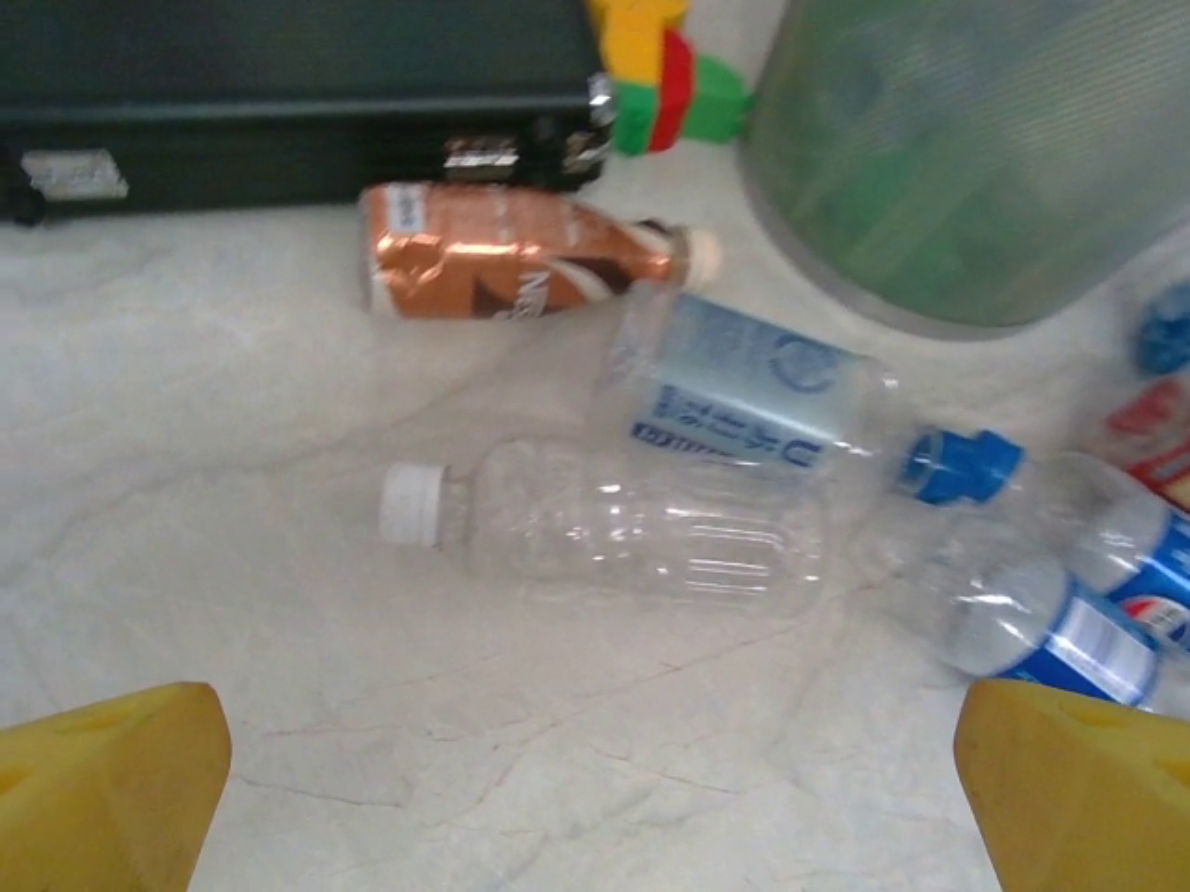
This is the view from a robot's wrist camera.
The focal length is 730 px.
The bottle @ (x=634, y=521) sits 255 mm from the camera.
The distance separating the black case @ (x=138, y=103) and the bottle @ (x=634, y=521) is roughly 254 mm.
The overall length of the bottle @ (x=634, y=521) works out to 156 mm.
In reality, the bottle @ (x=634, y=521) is 53 mm wide.
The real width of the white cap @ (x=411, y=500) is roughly 21 mm.
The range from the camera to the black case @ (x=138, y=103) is 285 mm.
